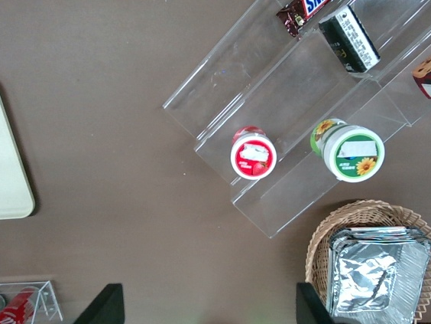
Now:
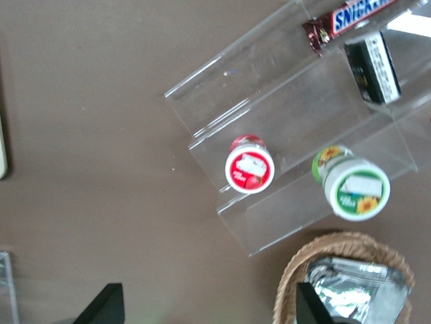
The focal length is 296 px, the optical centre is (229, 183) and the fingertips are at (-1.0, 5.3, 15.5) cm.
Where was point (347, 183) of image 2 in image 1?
[343, 149]
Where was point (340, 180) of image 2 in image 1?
[336, 148]
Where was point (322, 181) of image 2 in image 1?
[321, 153]
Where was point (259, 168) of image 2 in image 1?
[261, 153]
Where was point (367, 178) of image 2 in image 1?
[360, 140]
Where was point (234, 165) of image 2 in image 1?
[239, 156]
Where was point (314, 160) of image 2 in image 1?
[311, 136]
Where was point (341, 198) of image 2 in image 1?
[341, 164]
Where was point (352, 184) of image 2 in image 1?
[348, 149]
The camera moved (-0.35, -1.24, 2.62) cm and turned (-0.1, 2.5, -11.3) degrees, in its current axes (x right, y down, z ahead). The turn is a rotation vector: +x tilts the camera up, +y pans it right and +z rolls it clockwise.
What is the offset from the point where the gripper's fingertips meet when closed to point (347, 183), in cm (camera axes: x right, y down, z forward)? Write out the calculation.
Same point in image 1: (343, 149)
Lens distortion: small
Without the rotation = (343, 149) rotated by (0.1, -2.5, 11.3) degrees = (333, 170)
Disparity in x = 333 - 347 = -14 px
Pixels from centre = 333 - 229 = 104 px
Depth = (focal length * move right - pixels from centre * move ahead) / disparity = (296 * (-0.35) - 104 * 2.62) / (-14) = (-103.6 - 272.48) / (-14) = -376.08 / (-14) = 26.9 cm
Right of the camera = (x - centre x) * depth / focal length = (347 - 229) * 26.9 / 296 = 10.7 cm
Down from the camera = (y - centre y) * depth / focal length = (183 - 183) * 26.9 / 296 = 0.0 cm
From the fingertips = (right, down, depth) - fingertips = (10.7, 0.0, 26.9) - (-1.0, 5.3, 15.5) = (11.7, -5.3, 11.4) cm
Is that point where the fingertips would close? no
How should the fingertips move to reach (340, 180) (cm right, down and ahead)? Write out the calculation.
Same point in image 1: (336, 148)
Lens distortion: small
Without the rotation = (336, 148) rotated by (0.1, -2.5, 11.3) degrees = (326, 168)
Disparity in x = 326 - 340 = -14 px
Pixels from centre = 326 - 229 = 97 px
Depth = (focal length * move right - pixels from centre * move ahead) / disparity = (296 * (-0.35) - 97 * 2.62) / (-14) = (-103.6 - 254.14) / (-14) = -357.74 / (-14) = 25.6 cm
Right of the camera = (x - centre x) * depth / focal length = (340 - 229) * 25.6 / 296 = 9.6 cm
Down from the camera = (y - centre y) * depth / focal length = (180 - 183) * 25.6 / 296 = -0.3 cm
From the fingertips = (right, down, depth) - fingertips = (9.6, -0.3, 25.6) - (-1.0, 5.3, 15.5) = (10.6, -5.6, 10.1) cm
Is that point where the fingertips would close? no
